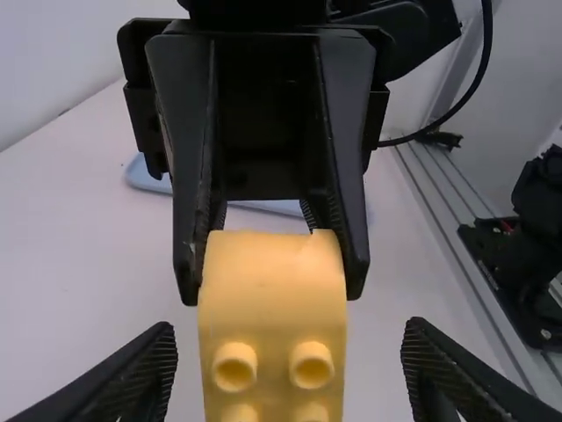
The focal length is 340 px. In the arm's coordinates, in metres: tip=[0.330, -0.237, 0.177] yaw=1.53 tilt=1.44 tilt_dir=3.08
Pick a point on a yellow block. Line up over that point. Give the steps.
Yellow block: pixel (274, 318)
Where the gripper would land: (290, 338)
Error right in the image ≈ -0.007 m
Error up in the image ≈ -0.012 m, after correcting for the viewing angle (in raw pixels, the point is above the landing spot)
Image right, in the arm's axes = (cos(yaw), sin(yaw)) = (cos(1.53), sin(1.53)) = (0.041, 0.999)
Image up, in the arm's axes = (-sin(yaw), cos(yaw)) = (-0.999, 0.041)
Move = error right × image right + error up × image up = -0.007 × (0.041, 0.999) + (-0.012) × (-0.999, 0.041) = (0.012, -0.007) m
New position = tip + move = (0.330, -0.237) + (0.012, -0.007) = (0.342, -0.244) m
Distance to move = √(0.012² + (-0.007)²) = 0.014 m
Lined up to begin with (within 0.02 m)? 0.014 < 0.02, so yes
